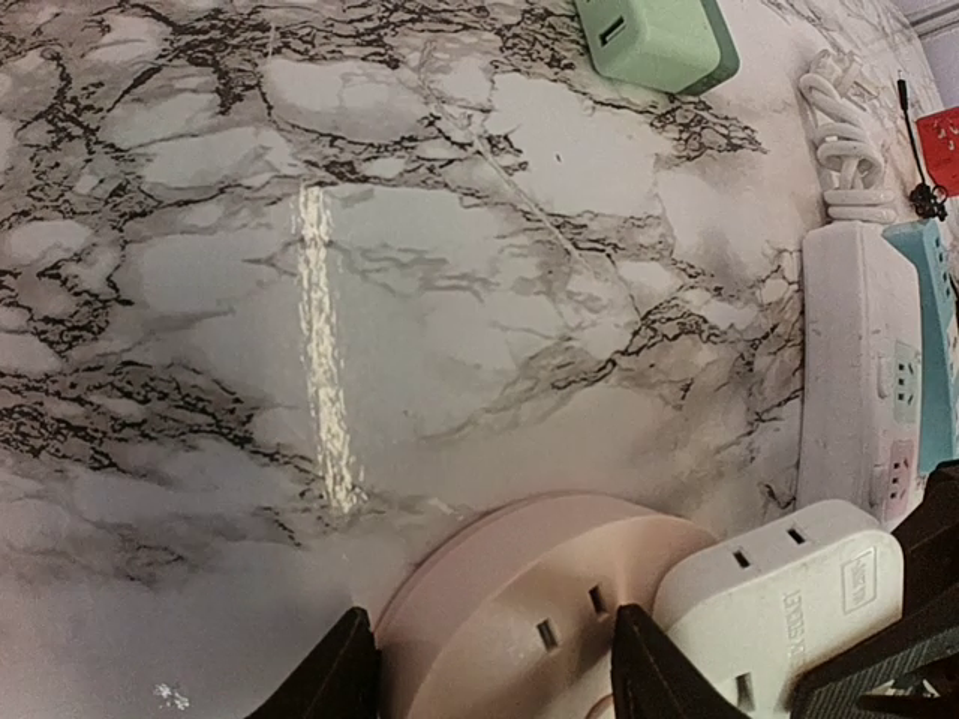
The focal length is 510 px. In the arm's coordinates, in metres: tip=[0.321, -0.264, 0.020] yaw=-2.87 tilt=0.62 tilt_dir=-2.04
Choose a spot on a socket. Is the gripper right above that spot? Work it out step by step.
Socket: pixel (498, 629)
Spot straight below the gripper: (494, 632)
Offset right in the picture ≈ -0.003 m
Offset up in the picture ≈ 0.006 m
Picture right, in the arm's axes = (cos(yaw), sin(yaw)) = (cos(-2.87), sin(-2.87)) = (-0.963, -0.268)
Picture up, in the arm's axes = (-sin(yaw), cos(yaw)) = (0.268, -0.963)
Move = offset right * picture right + offset up * picture up = -0.003 * (-0.963, -0.268) + 0.006 * (0.268, -0.963) = (0.004, -0.005) m
New position = tip + move = (0.321, -0.264) + (0.004, -0.005) = (0.325, -0.269) m
Length of the move = sqrt(0.004^2 + (-0.005)^2) = 0.006 m
Lined up (within 0.02 m)? 0.006 < 0.02, so yes
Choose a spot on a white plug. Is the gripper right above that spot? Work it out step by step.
White plug: pixel (781, 598)
Spot straight below the gripper: (494, 632)
Offset right in the picture ≈ 0.044 m
Offset up in the picture ≈ 0.009 m
Picture right, in the arm's axes = (cos(yaw), sin(yaw)) = (cos(-2.87), sin(-2.87)) = (-0.963, -0.268)
Picture up, in the arm's axes = (-sin(yaw), cos(yaw)) = (0.268, -0.963)
Move = offset right * picture right + offset up * picture up = 0.044 * (-0.963, -0.268) + 0.009 * (0.268, -0.963) = (-0.040, -0.020) m
New position = tip + move = (0.321, -0.264) + (-0.040, -0.020) = (0.281, -0.284) m
Length of the move = sqrt((-0.040)^2 + (-0.020)^2) = 0.045 m
Lined up (within 0.02 m)? 0.045 >= 0.02, so no
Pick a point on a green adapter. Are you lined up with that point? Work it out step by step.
Green adapter: pixel (670, 45)
Spot straight below the gripper: (494, 632)
Offset right in the picture ≈ 0.058 m
Offset up in the picture ≈ 0.145 m
Picture right, in the arm's axes = (cos(yaw), sin(yaw)) = (cos(-2.87), sin(-2.87)) = (-0.963, -0.268)
Picture up, in the arm's axes = (-sin(yaw), cos(yaw)) = (0.268, -0.963)
Move = offset right * picture right + offset up * picture up = 0.058 * (-0.963, -0.268) + 0.145 * (0.268, -0.963) = (-0.017, -0.155) m
New position = tip + move = (0.321, -0.264) + (-0.017, -0.155) = (0.304, -0.419) m
Length of the move = sqrt((-0.017)^2 + (-0.155)^2) = 0.156 m
Lined up (within 0.02 m)? 0.156 >= 0.02, so no
